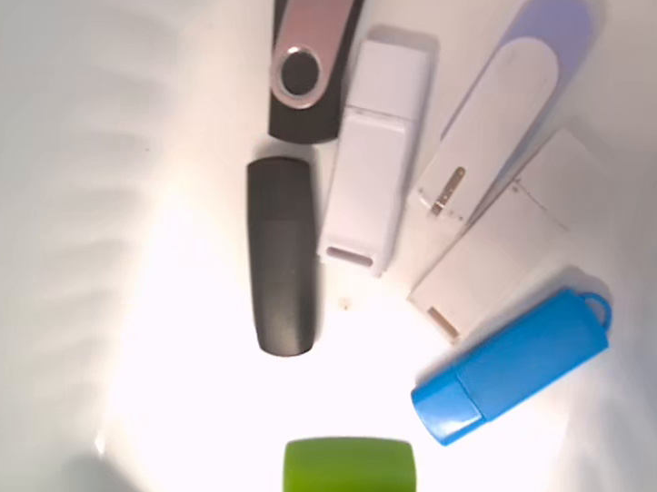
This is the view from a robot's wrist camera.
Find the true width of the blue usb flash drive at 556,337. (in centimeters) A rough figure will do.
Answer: 2 centimeters.
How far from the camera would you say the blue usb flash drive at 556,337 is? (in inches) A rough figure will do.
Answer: 6 inches.
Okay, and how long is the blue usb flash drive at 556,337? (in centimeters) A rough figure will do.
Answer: 6 centimeters.
